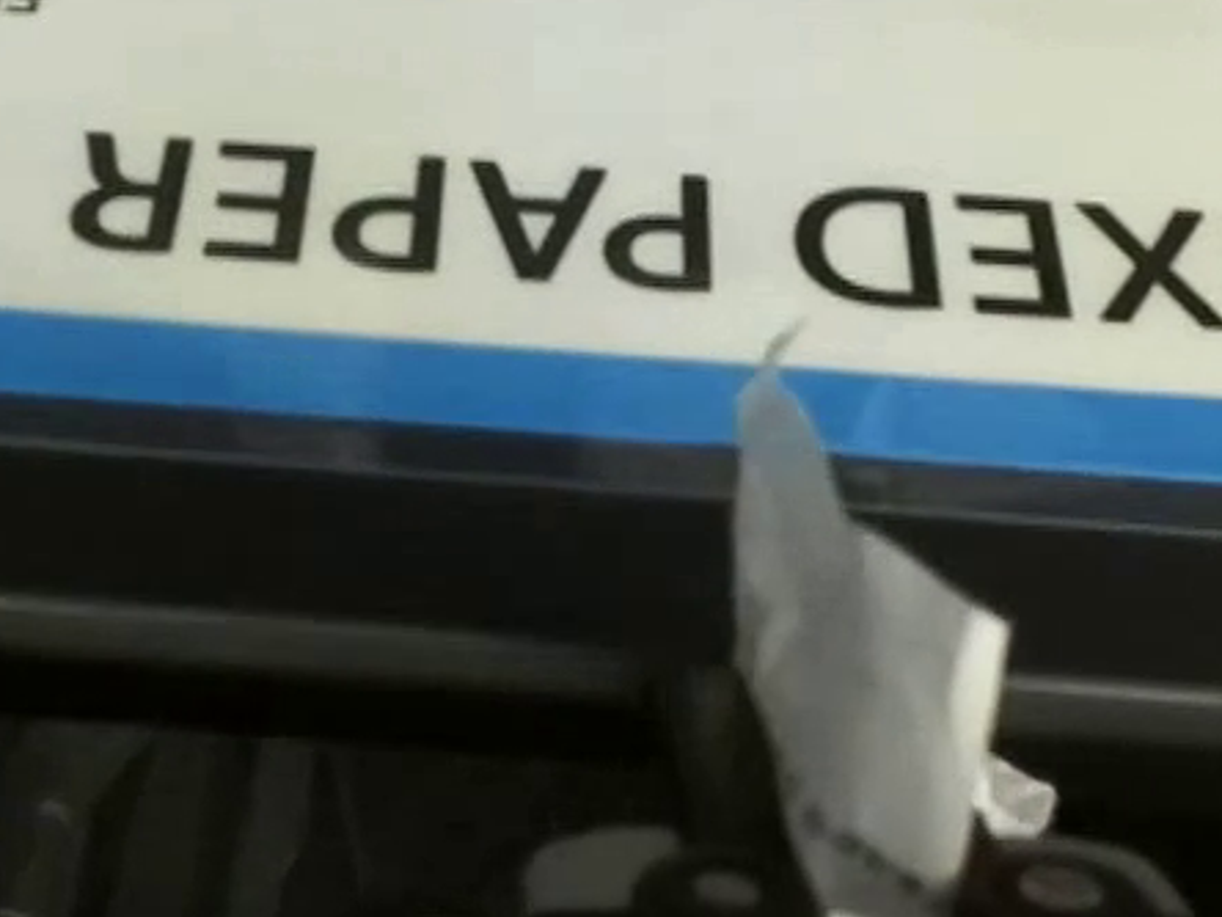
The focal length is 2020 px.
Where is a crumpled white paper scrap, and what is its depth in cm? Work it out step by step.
Pixel: (879, 676)
Opposite edges: (755, 711), (1007, 632)
Apparent size = √((1007 - 755)² + (711 - 632)²) = 264 px
True size ≈ 2.1 cm
Depth = focal length × true size / apparent size = 2020 × 2.1 / 264 = 16.1 cm
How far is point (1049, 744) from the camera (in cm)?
18.2
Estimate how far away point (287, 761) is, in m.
0.594
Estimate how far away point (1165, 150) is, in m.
0.222
